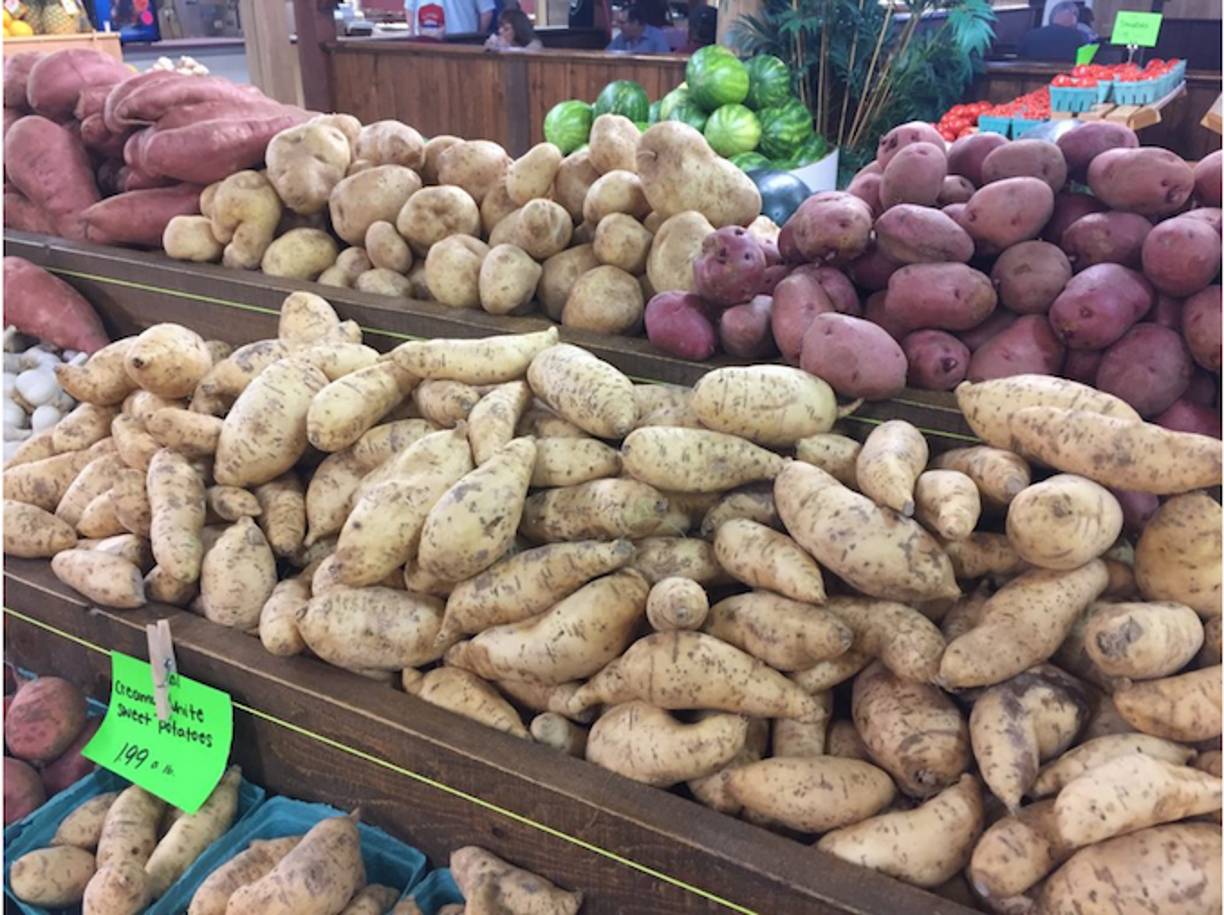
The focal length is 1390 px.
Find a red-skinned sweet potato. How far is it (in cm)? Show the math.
Location: (141, 215)
Edges: (87, 230), (199, 197)
Apparent size = √((199 - 87)² + (230 - 197)²) = 117 px
Real size ≈ 13.0 cm
Distance from the camera = focal length × real size / apparent size = 1390 × 13.0 / 117 = 154.4 cm
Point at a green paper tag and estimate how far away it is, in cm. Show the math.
Location: (166, 742)
Edges: (111, 688), (219, 780)
Apparent size = √((219 - 111)² + (780 - 688)²) = 142 px
Real size ≈ 11.4 cm
Distance from the camera = focal length × real size / apparent size = 1390 × 11.4 / 142 = 111.6 cm
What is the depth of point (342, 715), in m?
1.055
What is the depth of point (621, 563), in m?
1.049
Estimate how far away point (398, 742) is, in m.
1.035
